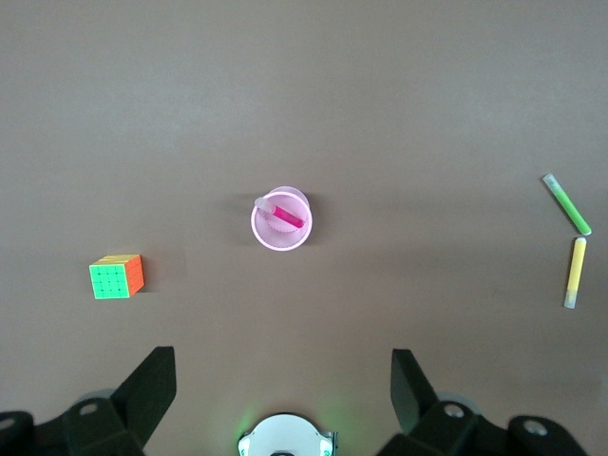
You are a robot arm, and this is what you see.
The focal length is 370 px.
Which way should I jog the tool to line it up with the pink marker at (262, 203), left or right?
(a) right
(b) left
(b) left
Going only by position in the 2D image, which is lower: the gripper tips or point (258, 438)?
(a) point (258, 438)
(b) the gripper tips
(a) point (258, 438)
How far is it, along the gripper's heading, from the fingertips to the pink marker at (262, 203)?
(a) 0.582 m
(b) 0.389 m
(b) 0.389 m
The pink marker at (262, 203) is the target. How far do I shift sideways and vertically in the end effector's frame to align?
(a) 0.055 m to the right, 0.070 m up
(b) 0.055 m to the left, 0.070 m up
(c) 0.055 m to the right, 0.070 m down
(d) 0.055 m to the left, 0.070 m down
(b) 0.055 m to the left, 0.070 m up
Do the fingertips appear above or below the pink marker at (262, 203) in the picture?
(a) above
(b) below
(b) below
